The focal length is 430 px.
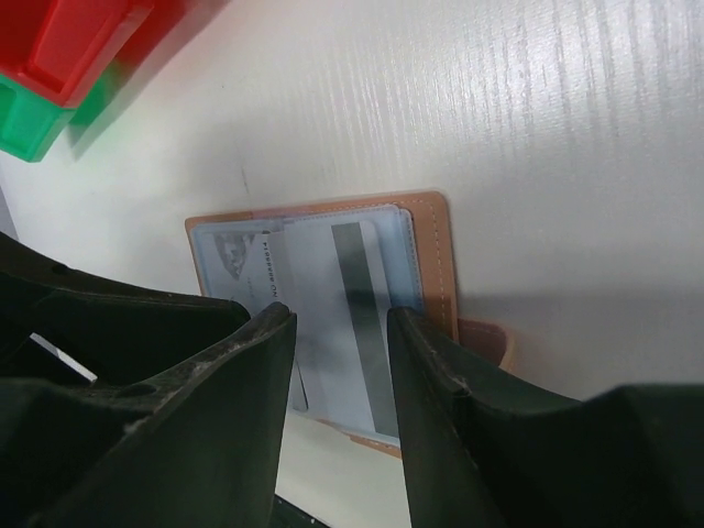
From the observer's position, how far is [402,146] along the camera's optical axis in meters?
0.137

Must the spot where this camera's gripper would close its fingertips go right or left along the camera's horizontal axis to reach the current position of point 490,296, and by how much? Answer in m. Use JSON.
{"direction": "right", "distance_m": 0.045}

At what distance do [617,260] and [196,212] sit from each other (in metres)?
0.197

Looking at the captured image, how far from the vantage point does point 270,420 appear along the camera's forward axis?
109mm

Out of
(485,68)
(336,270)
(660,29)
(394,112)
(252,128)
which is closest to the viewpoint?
(660,29)

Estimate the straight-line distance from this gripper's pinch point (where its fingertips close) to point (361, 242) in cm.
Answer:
2.6

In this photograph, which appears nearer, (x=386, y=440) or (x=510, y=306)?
(x=510, y=306)

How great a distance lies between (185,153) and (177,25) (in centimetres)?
6.0

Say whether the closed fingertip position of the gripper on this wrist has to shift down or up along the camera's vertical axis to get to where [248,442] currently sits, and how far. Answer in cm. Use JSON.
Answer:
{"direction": "down", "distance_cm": 1.8}

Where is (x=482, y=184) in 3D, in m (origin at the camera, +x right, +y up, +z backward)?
(0.038, 0.023, -0.123)

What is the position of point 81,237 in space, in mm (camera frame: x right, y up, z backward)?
(-238, 23, -376)

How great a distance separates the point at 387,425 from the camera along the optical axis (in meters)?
0.168

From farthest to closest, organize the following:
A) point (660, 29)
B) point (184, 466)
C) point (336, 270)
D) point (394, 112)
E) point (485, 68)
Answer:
1. point (336, 270)
2. point (394, 112)
3. point (485, 68)
4. point (660, 29)
5. point (184, 466)

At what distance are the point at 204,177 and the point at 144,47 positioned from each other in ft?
0.259

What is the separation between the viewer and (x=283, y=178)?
178mm

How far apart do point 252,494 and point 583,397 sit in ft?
0.303

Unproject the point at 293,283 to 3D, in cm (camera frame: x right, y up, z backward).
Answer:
(-2.3, -0.8, -17.6)

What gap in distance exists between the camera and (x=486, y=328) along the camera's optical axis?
0.437 ft

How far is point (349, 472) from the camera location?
206 millimetres

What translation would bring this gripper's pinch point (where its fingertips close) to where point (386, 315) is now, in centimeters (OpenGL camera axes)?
(1.5, 0.0, -0.2)

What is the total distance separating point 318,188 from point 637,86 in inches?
4.15

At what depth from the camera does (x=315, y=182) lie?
167mm

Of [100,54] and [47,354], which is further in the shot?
[100,54]

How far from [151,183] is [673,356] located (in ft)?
0.861

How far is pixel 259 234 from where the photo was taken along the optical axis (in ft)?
0.591

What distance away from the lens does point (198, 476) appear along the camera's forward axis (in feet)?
0.205
